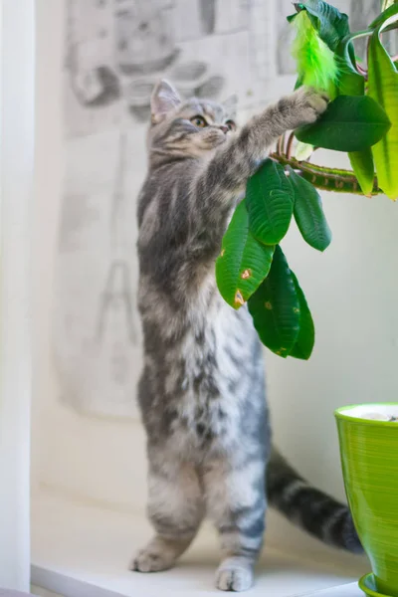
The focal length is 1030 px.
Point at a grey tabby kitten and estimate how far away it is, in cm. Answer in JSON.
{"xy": [212, 347], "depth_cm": 107.8}
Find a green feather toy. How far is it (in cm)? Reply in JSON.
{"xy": [313, 58], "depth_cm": 86.2}
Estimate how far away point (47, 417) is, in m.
1.319
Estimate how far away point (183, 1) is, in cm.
126.2
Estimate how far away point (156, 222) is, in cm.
112.3
